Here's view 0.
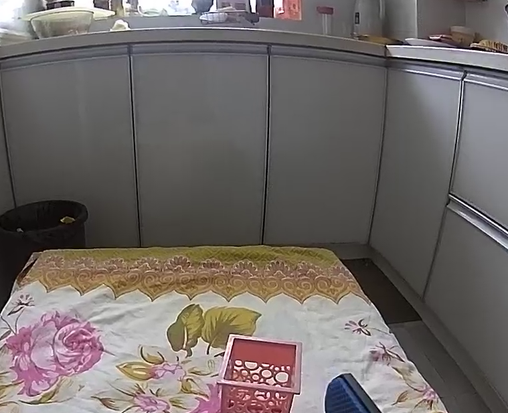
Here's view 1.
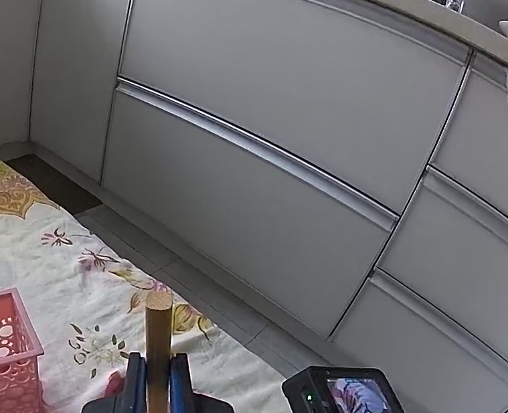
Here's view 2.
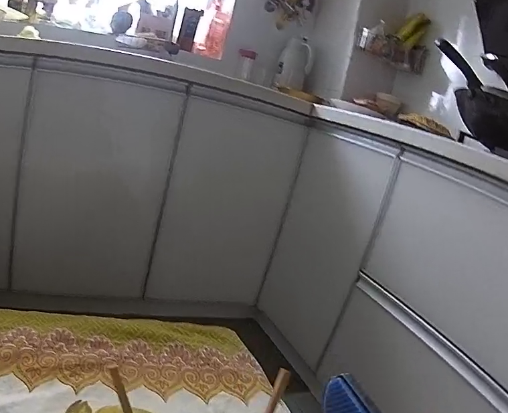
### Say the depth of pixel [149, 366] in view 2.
56.4 cm

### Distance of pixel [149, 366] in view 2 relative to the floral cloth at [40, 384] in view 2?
16.7 cm

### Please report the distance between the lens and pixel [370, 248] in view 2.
100.5 cm

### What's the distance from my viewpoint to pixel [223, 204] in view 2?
123.0 cm

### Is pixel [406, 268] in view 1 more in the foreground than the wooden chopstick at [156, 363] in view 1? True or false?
false

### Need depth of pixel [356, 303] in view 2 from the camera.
101.3 cm

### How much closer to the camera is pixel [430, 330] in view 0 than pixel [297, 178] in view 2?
17.4 cm

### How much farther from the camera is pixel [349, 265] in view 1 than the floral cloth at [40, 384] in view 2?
35.7 cm

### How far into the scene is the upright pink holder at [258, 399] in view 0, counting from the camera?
35.8 cm

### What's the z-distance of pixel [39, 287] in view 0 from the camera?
62.3 cm

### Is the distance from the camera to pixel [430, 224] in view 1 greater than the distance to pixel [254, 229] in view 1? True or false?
false

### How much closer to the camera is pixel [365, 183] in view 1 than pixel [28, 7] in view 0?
54.9 cm

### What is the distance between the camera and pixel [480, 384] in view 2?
66.3 cm

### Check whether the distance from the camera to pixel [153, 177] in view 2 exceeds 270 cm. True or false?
false

